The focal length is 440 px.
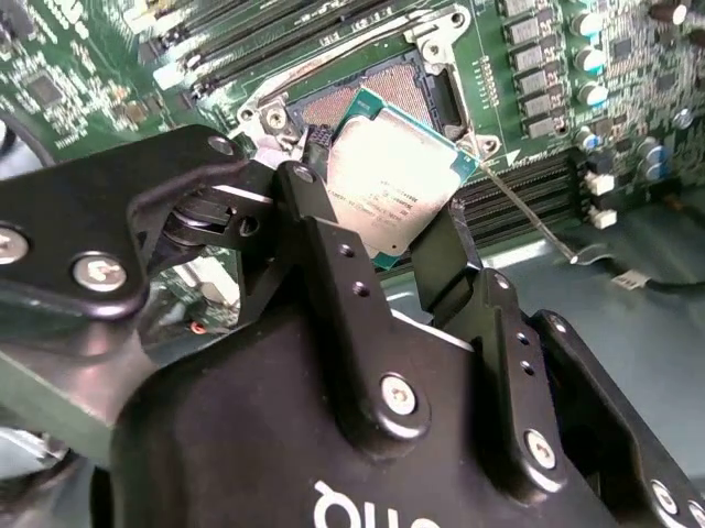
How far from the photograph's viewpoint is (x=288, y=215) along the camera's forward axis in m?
0.10

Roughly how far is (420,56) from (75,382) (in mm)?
165

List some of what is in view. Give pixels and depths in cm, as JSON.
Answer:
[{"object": "cpu", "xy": [397, 182], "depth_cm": 14.7}]

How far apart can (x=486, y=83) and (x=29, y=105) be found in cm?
19.8

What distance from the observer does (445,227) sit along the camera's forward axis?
0.486 feet

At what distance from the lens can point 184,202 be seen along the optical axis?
0.327 feet

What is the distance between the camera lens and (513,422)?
7.4 centimetres

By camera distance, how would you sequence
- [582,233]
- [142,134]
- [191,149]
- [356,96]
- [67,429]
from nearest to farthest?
[67,429] → [191,149] → [356,96] → [142,134] → [582,233]

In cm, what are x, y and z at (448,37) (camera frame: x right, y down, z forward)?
(3.9, -8.9, 17.1)

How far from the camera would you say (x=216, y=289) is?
0.818ft

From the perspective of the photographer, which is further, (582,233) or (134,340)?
(582,233)

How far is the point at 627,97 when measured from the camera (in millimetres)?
188

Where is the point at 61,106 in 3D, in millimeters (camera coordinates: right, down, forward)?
(-127, -69, 189)

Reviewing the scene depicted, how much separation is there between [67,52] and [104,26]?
0.066ft

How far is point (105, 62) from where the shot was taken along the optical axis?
17.8 cm

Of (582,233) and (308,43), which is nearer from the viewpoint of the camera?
(308,43)

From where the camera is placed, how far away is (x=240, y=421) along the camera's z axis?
5.8 centimetres
